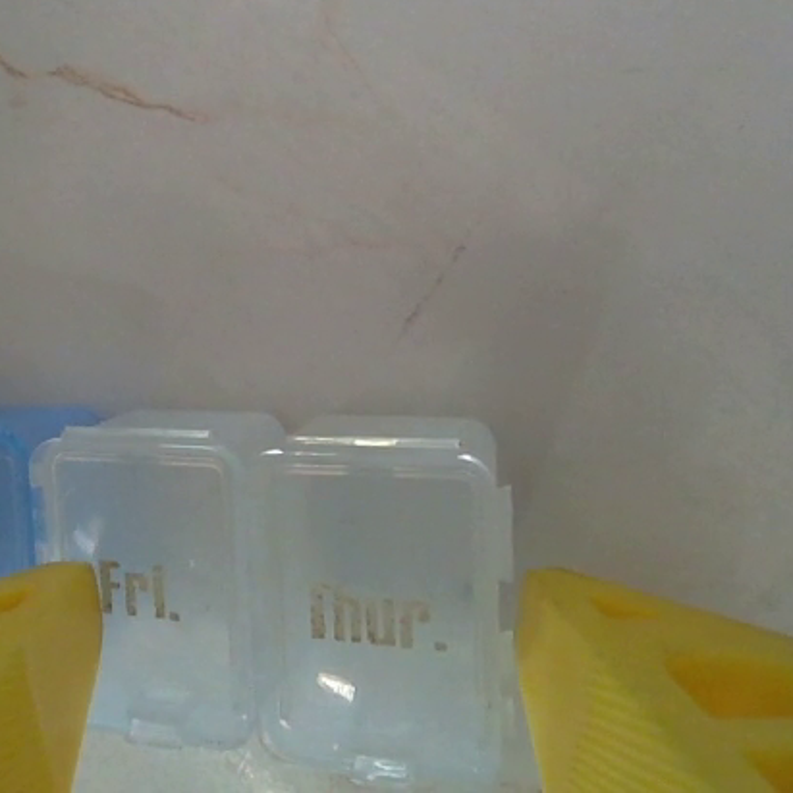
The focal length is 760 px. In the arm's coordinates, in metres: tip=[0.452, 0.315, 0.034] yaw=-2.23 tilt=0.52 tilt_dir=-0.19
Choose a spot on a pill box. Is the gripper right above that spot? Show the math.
Pill box: pixel (265, 601)
Going straight down, the gripper lands at: (309, 600)
Offset right in the image ≈ -0.004 m
Offset up in the image ≈ 0.002 m
Image right, in the arm's axes = (cos(yaw), sin(yaw)) = (cos(-2.23), sin(-2.23)) = (-0.612, -0.790)
Image up, in the arm's axes = (-sin(yaw), cos(yaw)) = (0.790, -0.612)
Move = offset right * image right + offset up * image up = -0.004 * (-0.612, -0.790) + 0.002 * (0.790, -0.612) = (0.004, 0.002) m
New position = tip + move = (0.452, 0.315) + (0.004, 0.002) = (0.456, 0.317) m
Length of the move = sqrt(0.004^2 + 0.002^2) = 0.004 m
Lined up (within 0.02 m)? 0.004 < 0.02, so yes
